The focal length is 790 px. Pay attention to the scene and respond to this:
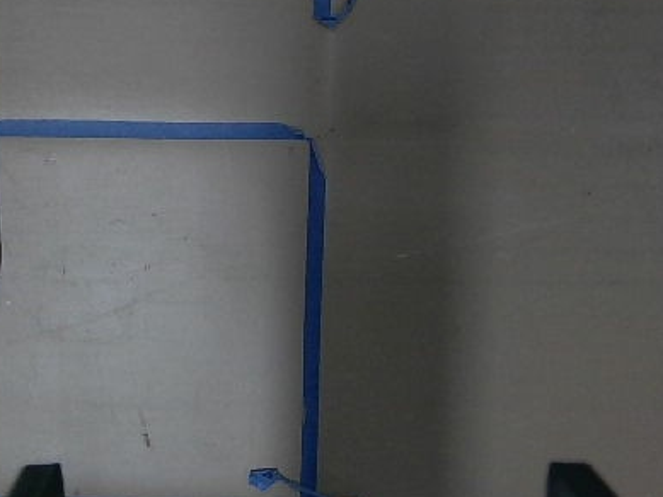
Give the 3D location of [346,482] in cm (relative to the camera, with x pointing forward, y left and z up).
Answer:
(51.4, -0.9, -14.8)

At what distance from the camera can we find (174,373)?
19.15 inches

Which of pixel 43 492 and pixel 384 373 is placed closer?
pixel 43 492

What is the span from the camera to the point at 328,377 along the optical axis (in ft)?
1.627

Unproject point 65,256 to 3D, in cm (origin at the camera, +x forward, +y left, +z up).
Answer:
(46.2, 15.9, -0.5)

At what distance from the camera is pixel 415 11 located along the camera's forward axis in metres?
0.448

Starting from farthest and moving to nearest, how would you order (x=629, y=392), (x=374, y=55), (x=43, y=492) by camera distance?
(x=629, y=392) → (x=374, y=55) → (x=43, y=492)

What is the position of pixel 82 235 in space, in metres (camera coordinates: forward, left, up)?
(0.460, 0.148, 0.007)

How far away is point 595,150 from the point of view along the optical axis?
1.567 ft

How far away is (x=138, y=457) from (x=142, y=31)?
0.862 feet

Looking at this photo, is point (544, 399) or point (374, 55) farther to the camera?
point (544, 399)

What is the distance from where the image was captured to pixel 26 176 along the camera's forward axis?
17.66 inches

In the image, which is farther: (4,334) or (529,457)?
(529,457)

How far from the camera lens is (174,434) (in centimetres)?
49.6

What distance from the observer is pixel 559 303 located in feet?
1.634

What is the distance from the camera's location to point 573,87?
18.40 inches

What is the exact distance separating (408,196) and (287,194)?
0.235 feet

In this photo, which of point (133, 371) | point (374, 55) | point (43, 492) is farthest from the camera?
point (133, 371)

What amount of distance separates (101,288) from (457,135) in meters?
0.231

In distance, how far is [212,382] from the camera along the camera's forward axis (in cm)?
49.0

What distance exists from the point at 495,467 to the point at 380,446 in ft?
0.241

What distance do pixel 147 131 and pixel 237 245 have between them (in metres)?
0.086

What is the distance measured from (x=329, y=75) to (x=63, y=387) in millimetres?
250
